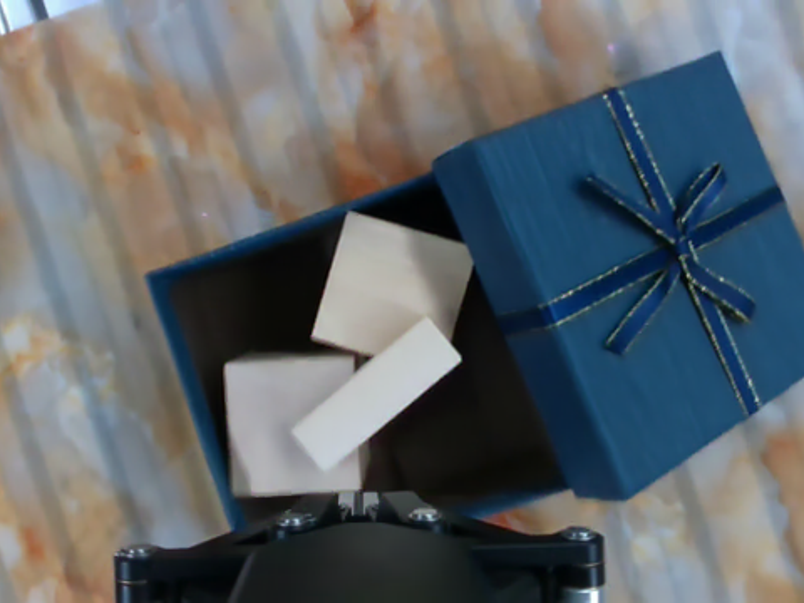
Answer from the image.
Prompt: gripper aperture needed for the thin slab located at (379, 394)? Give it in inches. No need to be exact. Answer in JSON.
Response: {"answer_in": 1}

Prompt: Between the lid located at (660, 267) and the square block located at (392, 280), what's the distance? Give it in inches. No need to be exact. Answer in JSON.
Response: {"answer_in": 4}

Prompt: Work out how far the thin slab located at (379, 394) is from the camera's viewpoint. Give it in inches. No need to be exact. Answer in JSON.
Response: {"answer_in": 13}

